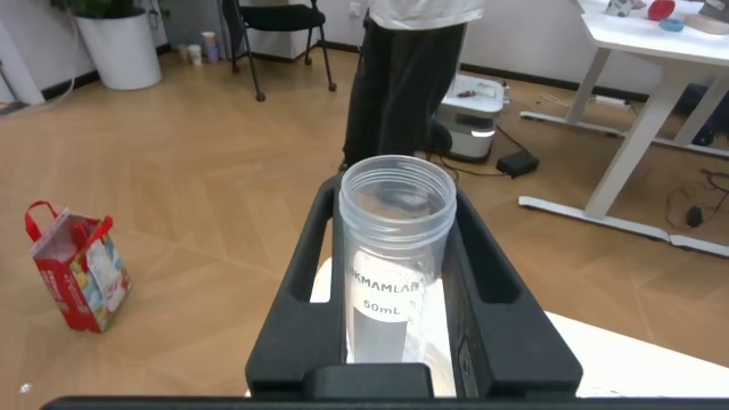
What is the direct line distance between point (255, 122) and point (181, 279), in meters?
1.107 m.
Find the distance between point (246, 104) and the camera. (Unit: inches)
87.2 in.
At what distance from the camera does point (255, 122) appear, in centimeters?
205.7 cm.
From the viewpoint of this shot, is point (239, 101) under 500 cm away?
Yes.
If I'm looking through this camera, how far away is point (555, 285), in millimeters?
1274 mm.
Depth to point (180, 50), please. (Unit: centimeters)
269.6 cm.
